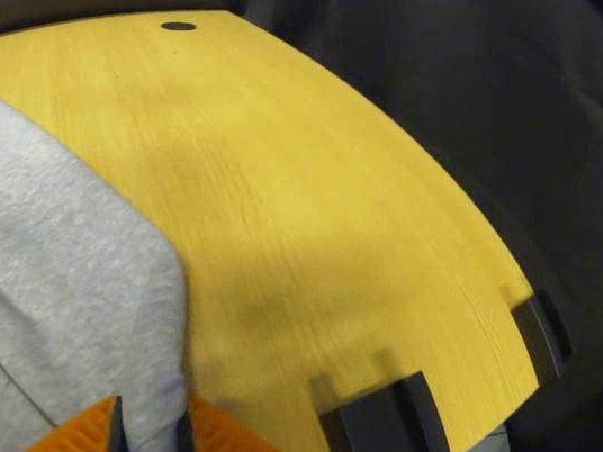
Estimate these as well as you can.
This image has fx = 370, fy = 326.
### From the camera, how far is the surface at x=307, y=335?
194 millimeters or so.

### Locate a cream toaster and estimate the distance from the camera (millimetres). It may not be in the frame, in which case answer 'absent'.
absent

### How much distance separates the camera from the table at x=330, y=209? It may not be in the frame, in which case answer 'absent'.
Roughly 268 millimeters.

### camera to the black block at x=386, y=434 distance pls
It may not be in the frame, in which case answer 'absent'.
That's 154 millimeters.

